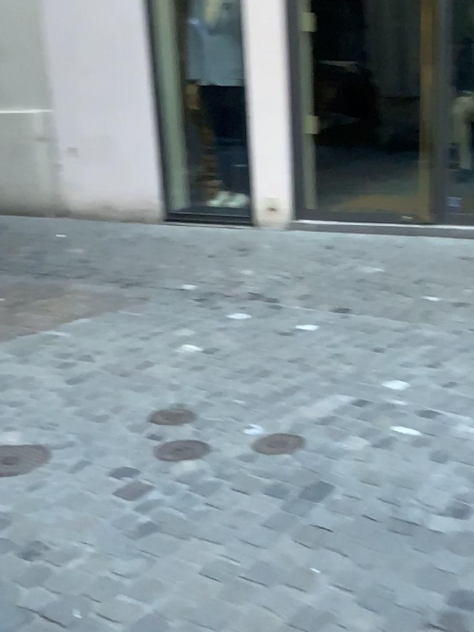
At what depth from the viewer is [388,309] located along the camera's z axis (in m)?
4.61

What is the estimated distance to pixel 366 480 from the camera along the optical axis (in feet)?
9.23

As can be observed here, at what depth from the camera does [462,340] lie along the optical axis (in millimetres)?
4074

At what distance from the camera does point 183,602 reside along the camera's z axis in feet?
7.43

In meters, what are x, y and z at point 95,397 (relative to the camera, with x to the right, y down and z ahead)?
(-0.54, 0.32, 3.64)

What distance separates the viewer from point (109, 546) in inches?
100

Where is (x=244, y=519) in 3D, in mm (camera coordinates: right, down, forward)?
(21, 580, 2634)

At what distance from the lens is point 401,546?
2444mm

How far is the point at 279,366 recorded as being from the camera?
3845 millimetres

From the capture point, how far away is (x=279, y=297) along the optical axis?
4.95 meters

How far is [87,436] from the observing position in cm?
328
